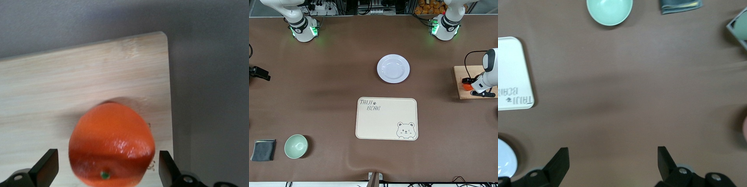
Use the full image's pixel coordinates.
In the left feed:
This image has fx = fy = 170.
Depth-wise, of the spot at pixel (38, 50) and the orange near (112, 146), the nearer is the orange near (112, 146).
Weighing the spot at pixel (163, 82) against the spot at pixel (196, 154) for camera distance, the nearer is the spot at pixel (163, 82).
Between the spot at pixel (159, 145) and the spot at pixel (73, 180), the one that comes first in depth is the spot at pixel (159, 145).
Straight-line distance, the spot at pixel (159, 145) to the orange near (112, 146): 8.4 cm.
In camera coordinates, the spot at pixel (124, 1) has a depth of 14.1 cm.
The range from the camera to the spot at pixel (113, 16) is 14.6 cm.
